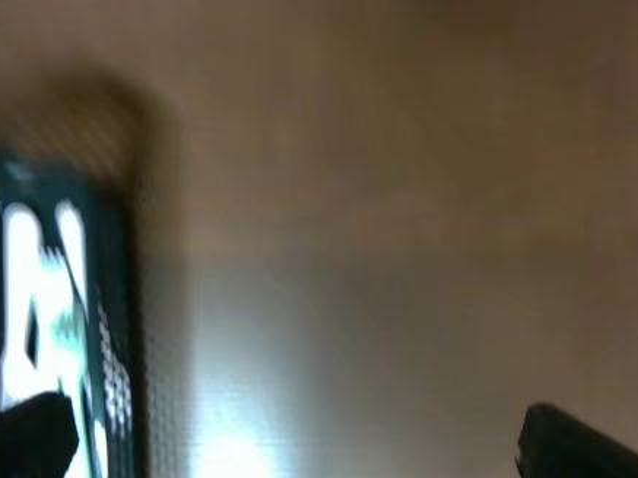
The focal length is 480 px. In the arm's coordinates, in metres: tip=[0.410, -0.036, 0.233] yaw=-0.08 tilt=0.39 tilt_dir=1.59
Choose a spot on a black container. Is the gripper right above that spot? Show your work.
Black container: pixel (124, 293)
Going straight down, the gripper lands at: (308, 295)
Offset right in the picture ≈ -0.127 m
Offset up in the picture ≈ 0.002 m
Picture right, in the arm's axes = (cos(yaw), sin(yaw)) = (cos(-0.08), sin(-0.08)) = (0.997, -0.080)
Picture up, in the arm's axes = (-sin(yaw), cos(yaw)) = (0.080, 0.997)
Move = offset right × picture right + offset up × picture up = -0.127 × (0.997, -0.080) + 0.002 × (0.080, 0.997) = (-0.126, 0.012) m
Target = tip + move = (0.410, -0.036) + (-0.126, 0.012) = (0.284, -0.024) m
Length of the move = √((-0.126)² + 0.012²) = 0.127 m
Lined up (within 0.02 m)? 0.127 ≥ 0.02, so no
